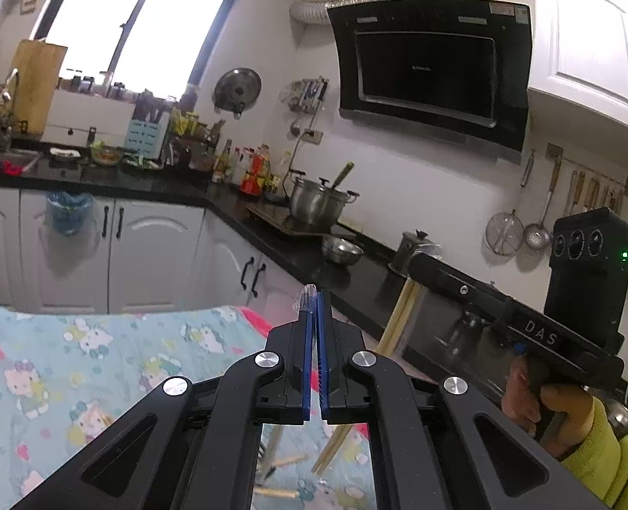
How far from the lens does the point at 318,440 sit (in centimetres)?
47.0

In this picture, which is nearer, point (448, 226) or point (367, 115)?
point (448, 226)

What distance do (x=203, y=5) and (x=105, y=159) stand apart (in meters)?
1.14

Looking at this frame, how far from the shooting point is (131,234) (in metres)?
1.01

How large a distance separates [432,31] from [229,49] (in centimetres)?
123.5

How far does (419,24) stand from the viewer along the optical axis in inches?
30.67

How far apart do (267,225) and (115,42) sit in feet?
4.57

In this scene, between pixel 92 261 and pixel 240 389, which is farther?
pixel 92 261

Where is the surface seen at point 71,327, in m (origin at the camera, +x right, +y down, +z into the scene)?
(-0.519, 0.169, 0.450)

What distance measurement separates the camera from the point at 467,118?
2.903ft

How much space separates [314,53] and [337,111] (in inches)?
21.34

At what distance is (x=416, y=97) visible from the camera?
1006mm

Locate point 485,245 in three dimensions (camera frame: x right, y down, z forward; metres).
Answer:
(0.652, -0.027, 0.972)

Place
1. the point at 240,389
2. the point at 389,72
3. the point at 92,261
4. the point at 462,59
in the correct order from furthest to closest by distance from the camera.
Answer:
the point at 389,72
the point at 92,261
the point at 462,59
the point at 240,389

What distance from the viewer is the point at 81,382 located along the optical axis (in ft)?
1.17

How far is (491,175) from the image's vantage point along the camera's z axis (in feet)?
3.08

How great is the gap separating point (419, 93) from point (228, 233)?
95.3 centimetres

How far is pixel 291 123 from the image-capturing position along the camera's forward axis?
165.3 cm

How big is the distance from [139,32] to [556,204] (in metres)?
2.17

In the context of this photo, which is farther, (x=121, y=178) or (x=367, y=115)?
(x=367, y=115)

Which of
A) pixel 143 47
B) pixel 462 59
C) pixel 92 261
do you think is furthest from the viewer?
pixel 143 47

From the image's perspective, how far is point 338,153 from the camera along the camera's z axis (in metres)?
1.45

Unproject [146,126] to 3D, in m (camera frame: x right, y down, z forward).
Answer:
(-0.918, -0.688, 1.285)
